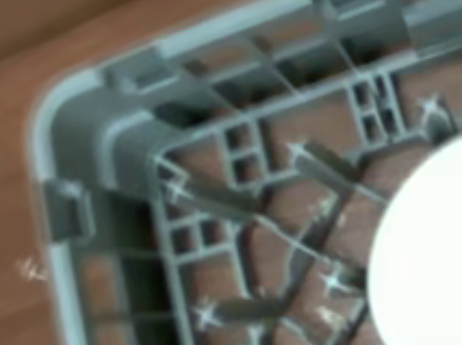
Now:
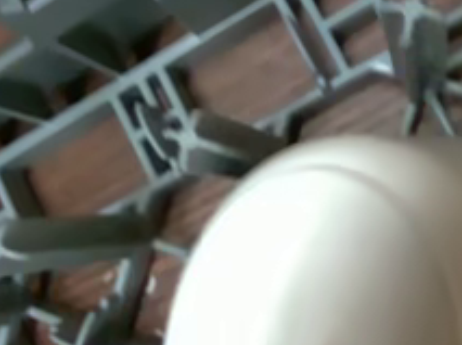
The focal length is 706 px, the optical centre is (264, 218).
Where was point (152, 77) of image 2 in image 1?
[378, 77]
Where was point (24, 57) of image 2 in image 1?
[316, 47]
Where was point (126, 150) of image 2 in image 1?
[350, 122]
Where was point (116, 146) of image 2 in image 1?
[337, 120]
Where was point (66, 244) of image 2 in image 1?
[327, 161]
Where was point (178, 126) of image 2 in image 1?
[389, 114]
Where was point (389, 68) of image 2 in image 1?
out of view
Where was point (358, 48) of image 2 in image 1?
out of view
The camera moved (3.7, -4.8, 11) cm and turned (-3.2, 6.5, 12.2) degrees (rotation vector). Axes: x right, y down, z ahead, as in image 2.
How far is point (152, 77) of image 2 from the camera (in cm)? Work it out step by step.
Same point in image 1: (378, 77)
Lens distortion: small
With the camera's turn undone = (378, 77) rotated by (3.2, -6.5, -12.2) degrees = (262, 25)
Shift in x = 262 − 152 = 110 px
Pixels from centre = 262 − 264 = -2 px
Depth = (focal length × move right − pixels from centre × move ahead) ÷ shift = (706 × 3.7 − (-2) × 11) ÷ 110 = (2612.2 − (-22)) ÷ 110 = 2634.2 ÷ 110 = 23.9 cm
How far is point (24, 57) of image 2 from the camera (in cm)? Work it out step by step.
Same point in image 1: (316, 47)
Lens distortion: small
With the camera's turn undone = (316, 47) rotated by (3.2, -6.5, -12.2) degrees = (194, 6)
Shift in x = 194 − 24 = 170 px
Pixels from centre = 194 − 264 = -70 px
Depth = (focal length × move right − pixels from centre × move ahead) ÷ shift = (706 × 3.7 − (-70) × 11) ÷ 170 = (2612.2 − (-770)) ÷ 170 = 3382.2 ÷ 170 = 19.9 cm
